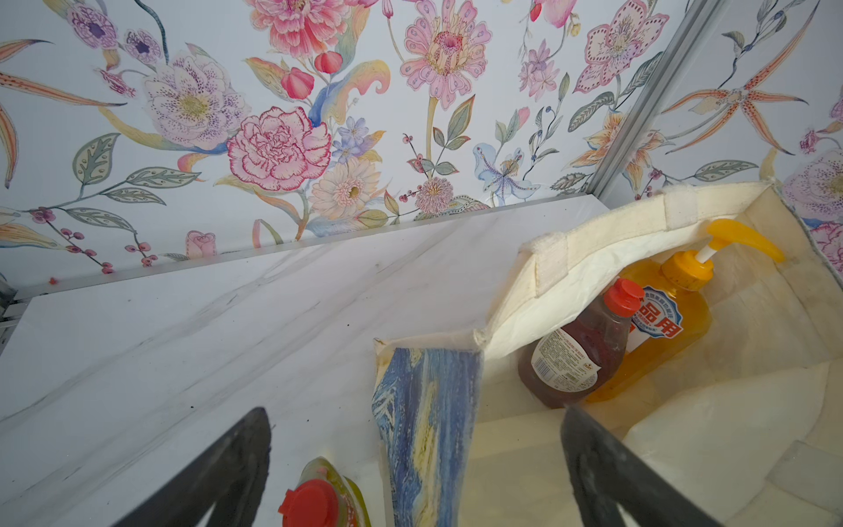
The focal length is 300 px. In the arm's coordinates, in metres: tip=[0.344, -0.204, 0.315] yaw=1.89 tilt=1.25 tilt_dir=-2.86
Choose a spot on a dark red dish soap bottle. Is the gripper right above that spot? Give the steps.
Dark red dish soap bottle: at (566, 365)
Where the gripper would land: (385, 526)
Error right in the image ≈ 0.192 m
Error up in the image ≈ 0.125 m
Image right, in the arm's axes = (cos(yaw), sin(yaw)) = (cos(1.89), sin(1.89)) = (-0.314, 0.949)
Image up, in the arm's axes = (-sin(yaw), cos(yaw)) = (-0.949, -0.314)
Move = error right × image right + error up × image up = 0.192 × (-0.314, 0.949) + 0.125 × (-0.949, -0.314) = (-0.179, 0.143) m
Target = tip + move = (0.344, -0.204) + (-0.179, 0.143) = (0.165, -0.061) m
Length of the move = √((-0.179)² + 0.143²) = 0.229 m
Lined up (within 0.02 m)? 0.229 ≥ 0.02, so no
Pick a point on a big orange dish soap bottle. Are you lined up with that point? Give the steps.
Big orange dish soap bottle: at (671, 321)
Where the gripper would land: (385, 526)
Error right in the image ≈ 0.255 m
Error up in the image ≈ 0.127 m
Image right, in the arm's axes = (cos(yaw), sin(yaw)) = (cos(1.89), sin(1.89)) = (-0.314, 0.949)
Image up, in the arm's axes = (-sin(yaw), cos(yaw)) = (-0.949, -0.314)
Move = error right × image right + error up × image up = 0.255 × (-0.314, 0.949) + 0.127 × (-0.949, -0.314) = (-0.201, 0.202) m
Target = tip + move = (0.344, -0.204) + (-0.201, 0.202) = (0.143, -0.002) m
Length of the move = √((-0.201)² + 0.202²) = 0.285 m
Lined up (within 0.02 m)? 0.285 ≥ 0.02, so no
